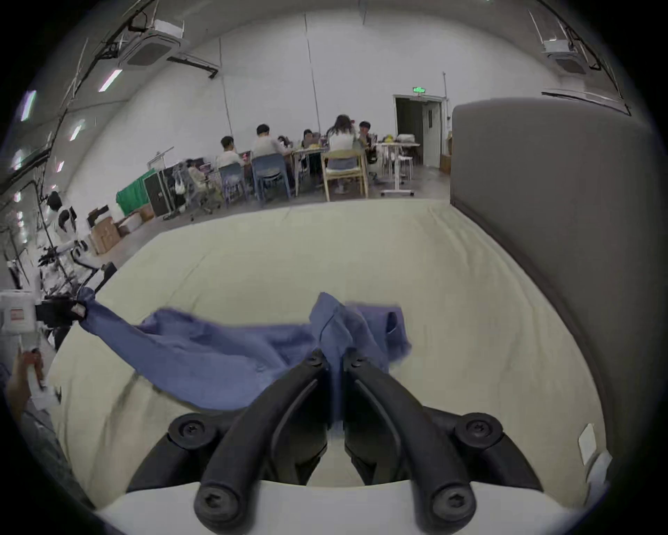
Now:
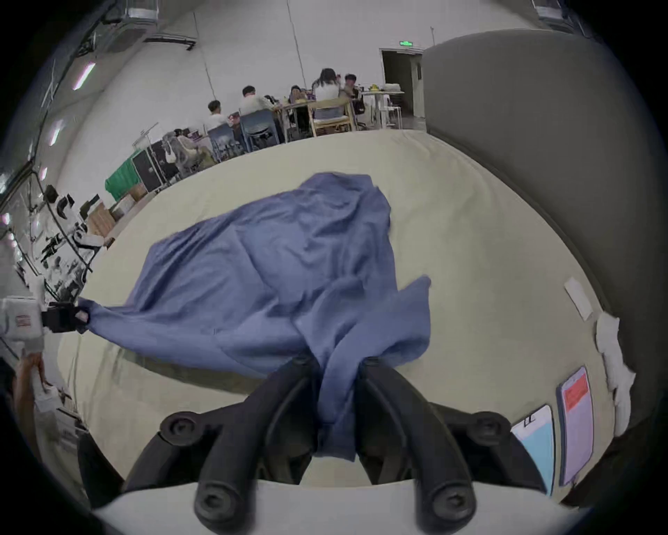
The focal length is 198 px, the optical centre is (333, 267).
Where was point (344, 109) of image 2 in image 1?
[358, 160]
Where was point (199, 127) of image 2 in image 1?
[212, 159]
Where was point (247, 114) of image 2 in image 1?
[259, 156]
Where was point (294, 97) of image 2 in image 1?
[307, 142]
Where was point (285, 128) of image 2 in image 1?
[296, 171]
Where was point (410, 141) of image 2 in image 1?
[438, 225]
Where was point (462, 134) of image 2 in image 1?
[498, 220]
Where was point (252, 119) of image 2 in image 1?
[263, 162]
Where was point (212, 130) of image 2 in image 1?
[223, 167]
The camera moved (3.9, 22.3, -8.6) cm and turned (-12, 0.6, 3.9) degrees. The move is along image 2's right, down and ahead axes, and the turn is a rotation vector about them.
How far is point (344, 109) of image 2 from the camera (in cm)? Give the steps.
Match in image 1: (358, 160)
Lens distortion: too large to triangulate
Depth by eye ~ 208.2 cm
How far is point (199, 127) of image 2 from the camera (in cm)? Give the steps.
Match in image 1: (212, 159)
Lens distortion: too large to triangulate
Depth by eye ~ 415.7 cm
